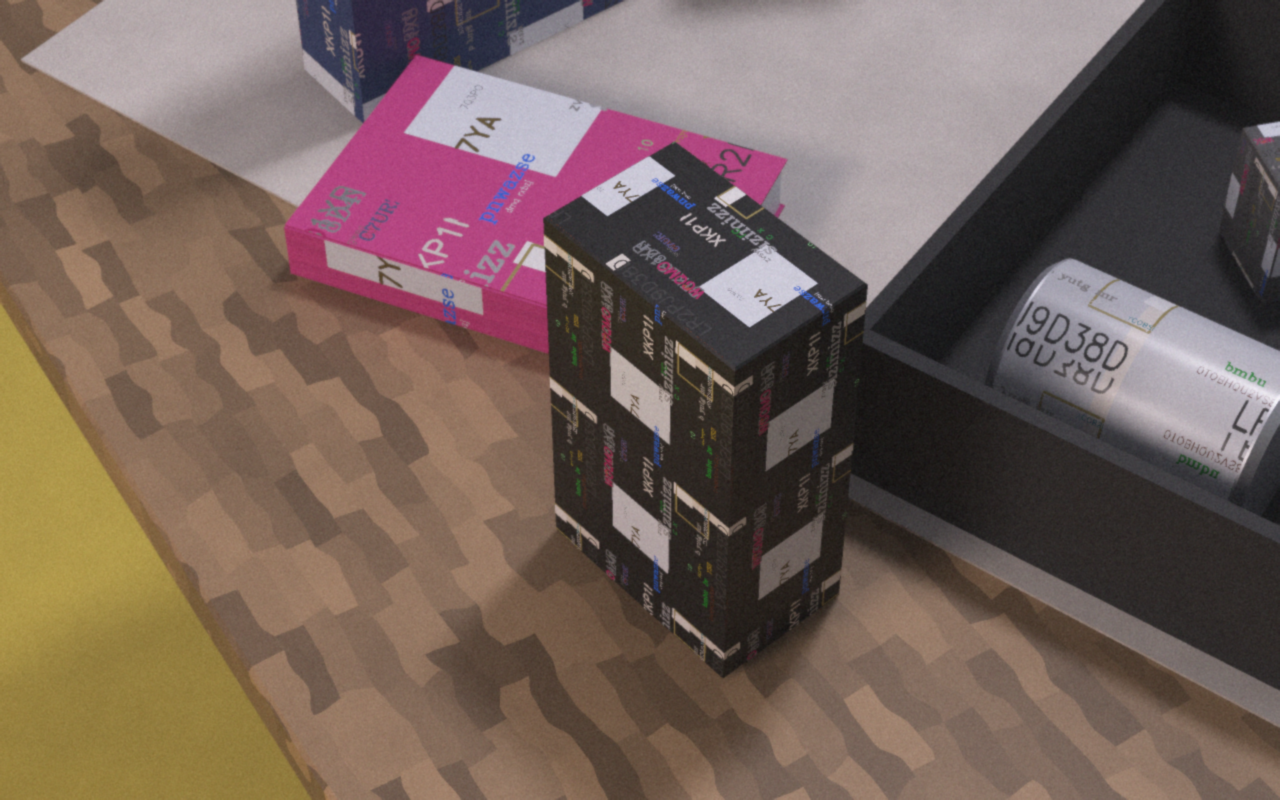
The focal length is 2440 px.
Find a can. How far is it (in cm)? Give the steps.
Location: (1146, 380)
Edge pixels: (1121, 449), (1188, 310)
Size in the image = sqrt((1188 - 1121)^2 + (449 - 310)^2) = 154 px
Real size ≈ 6.1 cm
Distance = focal length * real size / size in the image = 2440 * 6.1 / 154 = 96.6 cm
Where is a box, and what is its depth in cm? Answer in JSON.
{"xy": [701, 402], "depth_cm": 81.5}
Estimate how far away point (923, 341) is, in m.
0.988
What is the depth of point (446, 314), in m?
1.033
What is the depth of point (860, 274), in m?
1.056
